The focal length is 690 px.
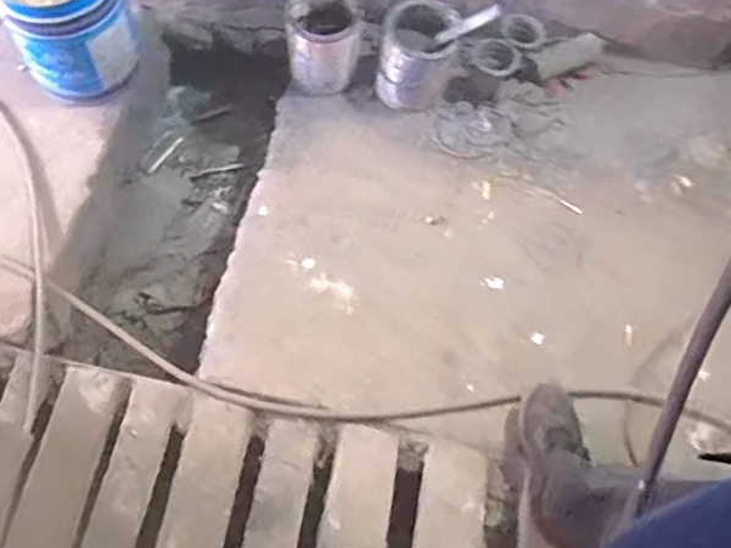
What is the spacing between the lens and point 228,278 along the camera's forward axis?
1458 mm

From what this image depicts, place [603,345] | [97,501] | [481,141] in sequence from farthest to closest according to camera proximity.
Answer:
1. [481,141]
2. [603,345]
3. [97,501]

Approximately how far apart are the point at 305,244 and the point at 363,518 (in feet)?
1.813

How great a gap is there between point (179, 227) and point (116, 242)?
0.167 metres

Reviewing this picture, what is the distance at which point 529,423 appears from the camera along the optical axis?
4.415 feet

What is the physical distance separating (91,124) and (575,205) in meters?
1.166

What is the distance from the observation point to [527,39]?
1790 millimetres

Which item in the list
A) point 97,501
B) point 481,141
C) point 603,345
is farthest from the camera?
point 481,141

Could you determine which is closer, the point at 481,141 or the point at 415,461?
the point at 415,461

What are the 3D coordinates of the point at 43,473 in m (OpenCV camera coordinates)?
(-0.606, 0.376, 1.279)

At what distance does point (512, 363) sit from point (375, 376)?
0.273 metres

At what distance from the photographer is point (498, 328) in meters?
1.499

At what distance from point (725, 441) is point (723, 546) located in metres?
1.213

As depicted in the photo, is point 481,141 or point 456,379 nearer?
point 456,379

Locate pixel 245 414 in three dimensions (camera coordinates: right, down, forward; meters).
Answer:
(-0.239, 0.274, 1.378)

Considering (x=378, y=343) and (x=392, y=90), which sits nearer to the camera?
(x=378, y=343)

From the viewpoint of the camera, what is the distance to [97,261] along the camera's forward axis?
5.445 feet

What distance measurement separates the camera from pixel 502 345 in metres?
1.482

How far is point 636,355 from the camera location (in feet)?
4.968

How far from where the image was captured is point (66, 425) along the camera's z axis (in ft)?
4.301

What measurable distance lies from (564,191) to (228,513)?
1007mm

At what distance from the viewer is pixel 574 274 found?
1571 mm

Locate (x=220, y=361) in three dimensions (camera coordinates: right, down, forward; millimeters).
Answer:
(-291, 174, 1386)
